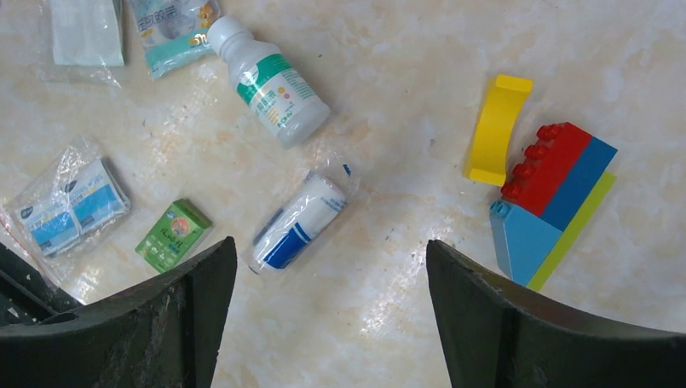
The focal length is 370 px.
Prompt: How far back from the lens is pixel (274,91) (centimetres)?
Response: It's 25.1 cm away.

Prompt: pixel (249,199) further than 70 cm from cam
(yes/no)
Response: No.

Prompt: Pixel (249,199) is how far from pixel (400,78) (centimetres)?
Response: That's roughly 15.7 cm.

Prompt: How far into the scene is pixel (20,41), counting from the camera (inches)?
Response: Pixel (20,41) sits about 12.4 in away.

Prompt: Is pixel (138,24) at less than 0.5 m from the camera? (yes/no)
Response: Yes.

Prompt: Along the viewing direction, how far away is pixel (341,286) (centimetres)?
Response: It's about 30.7 cm away.

